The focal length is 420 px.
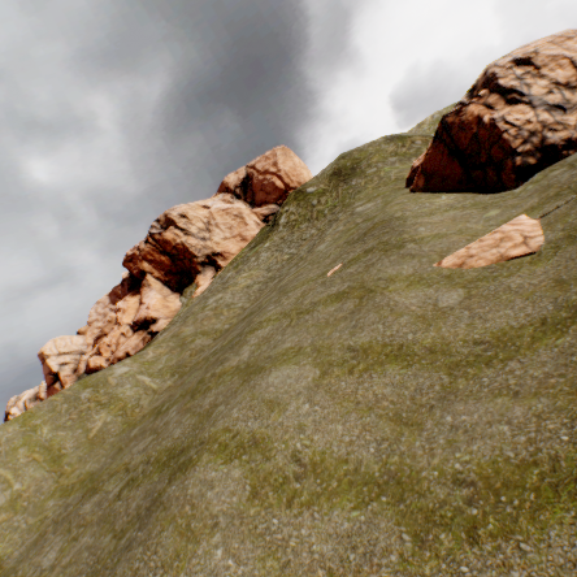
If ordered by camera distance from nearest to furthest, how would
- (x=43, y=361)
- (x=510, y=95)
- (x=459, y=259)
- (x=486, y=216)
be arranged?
(x=459, y=259) < (x=486, y=216) < (x=510, y=95) < (x=43, y=361)

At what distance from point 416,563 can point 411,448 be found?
1.97 m

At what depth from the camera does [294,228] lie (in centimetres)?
3892

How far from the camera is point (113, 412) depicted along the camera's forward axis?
65.7 ft

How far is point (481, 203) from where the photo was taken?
54.4 ft

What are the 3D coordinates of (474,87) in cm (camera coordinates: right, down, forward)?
(1044, -1130, 2226)

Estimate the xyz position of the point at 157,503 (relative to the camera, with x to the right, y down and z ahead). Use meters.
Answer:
(-2.79, 4.53, 9.39)

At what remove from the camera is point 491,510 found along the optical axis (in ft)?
17.6

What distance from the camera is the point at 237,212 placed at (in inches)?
1981

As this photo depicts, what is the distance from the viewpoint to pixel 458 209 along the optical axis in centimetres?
1689

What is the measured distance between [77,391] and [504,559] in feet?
72.0

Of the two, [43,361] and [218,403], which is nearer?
[218,403]

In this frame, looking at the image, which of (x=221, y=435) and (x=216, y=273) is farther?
(x=216, y=273)

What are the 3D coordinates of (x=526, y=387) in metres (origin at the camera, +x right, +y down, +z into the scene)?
(3.74, 1.53, 6.68)

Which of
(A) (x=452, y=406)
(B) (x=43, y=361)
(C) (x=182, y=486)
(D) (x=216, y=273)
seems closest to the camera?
(A) (x=452, y=406)

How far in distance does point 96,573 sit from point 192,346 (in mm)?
15978

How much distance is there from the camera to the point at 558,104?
1671cm

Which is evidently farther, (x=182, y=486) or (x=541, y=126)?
(x=541, y=126)

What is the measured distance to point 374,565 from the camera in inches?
224

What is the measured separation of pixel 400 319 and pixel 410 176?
18815 mm

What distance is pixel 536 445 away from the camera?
569 centimetres

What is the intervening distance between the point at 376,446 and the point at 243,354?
322 inches

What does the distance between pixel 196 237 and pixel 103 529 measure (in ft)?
135
